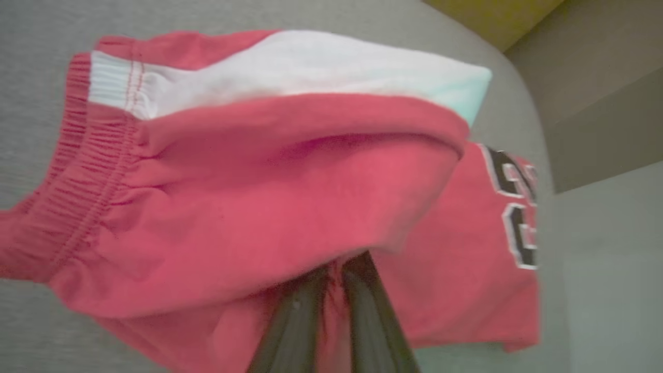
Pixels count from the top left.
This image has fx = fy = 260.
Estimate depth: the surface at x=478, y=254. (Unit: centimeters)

16.3 cm

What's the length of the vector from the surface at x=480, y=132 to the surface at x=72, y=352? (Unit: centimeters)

35.5 cm

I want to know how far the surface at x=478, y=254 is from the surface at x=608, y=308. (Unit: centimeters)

53.5 cm

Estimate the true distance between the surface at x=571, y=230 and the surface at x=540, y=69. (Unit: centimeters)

35.4 cm

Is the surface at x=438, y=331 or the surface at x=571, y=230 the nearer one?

The surface at x=438, y=331

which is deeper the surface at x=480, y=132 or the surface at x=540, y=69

The surface at x=540, y=69

